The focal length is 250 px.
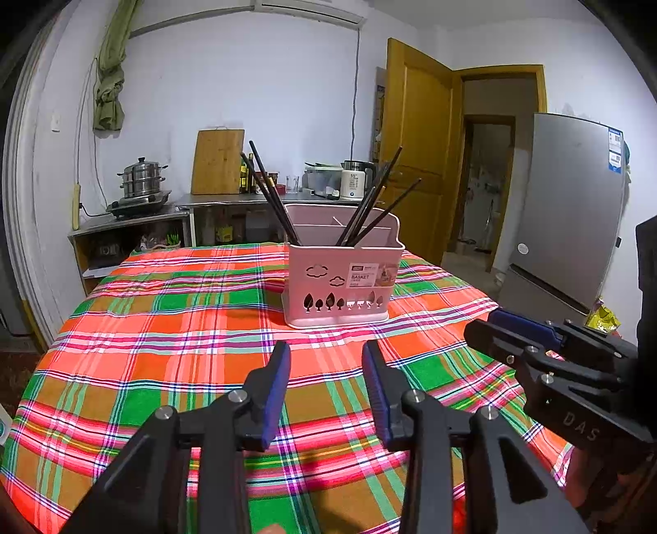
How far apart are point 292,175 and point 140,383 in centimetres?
168.0

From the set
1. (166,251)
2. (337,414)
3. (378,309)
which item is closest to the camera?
(337,414)

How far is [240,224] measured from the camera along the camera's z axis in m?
1.536

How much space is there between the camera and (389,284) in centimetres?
32.7

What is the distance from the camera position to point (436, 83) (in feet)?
4.353

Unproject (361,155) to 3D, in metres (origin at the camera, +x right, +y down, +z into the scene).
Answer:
(0.282, -0.982, 1.770)

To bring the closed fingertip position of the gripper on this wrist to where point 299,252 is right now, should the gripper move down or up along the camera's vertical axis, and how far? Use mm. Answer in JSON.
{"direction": "up", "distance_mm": 68}

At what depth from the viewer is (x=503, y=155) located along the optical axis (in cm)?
245.6

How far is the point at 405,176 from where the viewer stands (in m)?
1.581

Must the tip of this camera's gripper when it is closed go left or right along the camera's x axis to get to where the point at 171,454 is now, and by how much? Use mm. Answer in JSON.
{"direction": "left", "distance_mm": 41}

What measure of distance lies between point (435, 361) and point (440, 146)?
74.95 inches

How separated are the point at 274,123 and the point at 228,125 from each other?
0.315m

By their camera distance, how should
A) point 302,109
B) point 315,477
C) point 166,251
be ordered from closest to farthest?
1. point 315,477
2. point 166,251
3. point 302,109

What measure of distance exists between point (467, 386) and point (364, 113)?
1990mm

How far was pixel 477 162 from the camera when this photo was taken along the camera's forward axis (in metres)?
2.907

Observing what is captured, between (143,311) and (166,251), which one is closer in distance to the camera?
(143,311)

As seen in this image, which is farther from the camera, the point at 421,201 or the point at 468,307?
the point at 421,201

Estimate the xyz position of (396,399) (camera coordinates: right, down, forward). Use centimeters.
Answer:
(2.4, 4.0, 7.8)

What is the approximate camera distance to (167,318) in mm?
293

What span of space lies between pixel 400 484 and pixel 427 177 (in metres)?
1.926

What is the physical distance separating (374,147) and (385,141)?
32.6 centimetres

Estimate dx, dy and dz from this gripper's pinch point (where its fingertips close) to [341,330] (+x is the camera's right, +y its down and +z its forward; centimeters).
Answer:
(2.2, 2.7, 18.9)

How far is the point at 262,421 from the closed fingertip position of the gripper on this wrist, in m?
0.068

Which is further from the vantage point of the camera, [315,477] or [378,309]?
[378,309]

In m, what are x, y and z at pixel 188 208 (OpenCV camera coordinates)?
(-0.672, -0.362, 1.079)

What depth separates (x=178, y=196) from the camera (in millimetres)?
1398

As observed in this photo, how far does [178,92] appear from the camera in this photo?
1.076m
